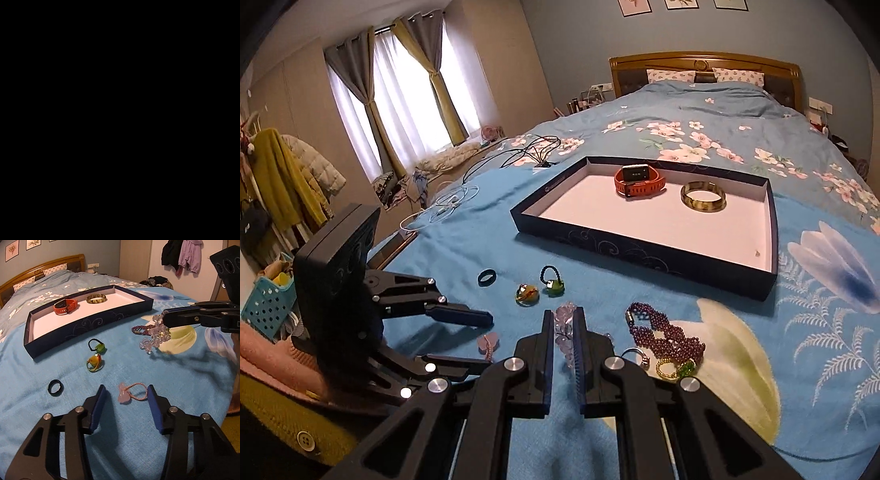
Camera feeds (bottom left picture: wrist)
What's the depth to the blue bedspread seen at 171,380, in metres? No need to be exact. Around 0.14 m.
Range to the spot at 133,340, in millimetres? Around 188 mm.
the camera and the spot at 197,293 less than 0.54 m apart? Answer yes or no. No.
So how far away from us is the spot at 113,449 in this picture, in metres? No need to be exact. Around 0.09 m.
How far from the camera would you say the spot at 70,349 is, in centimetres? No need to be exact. Around 17 cm.
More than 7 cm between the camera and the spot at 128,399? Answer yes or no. Yes.
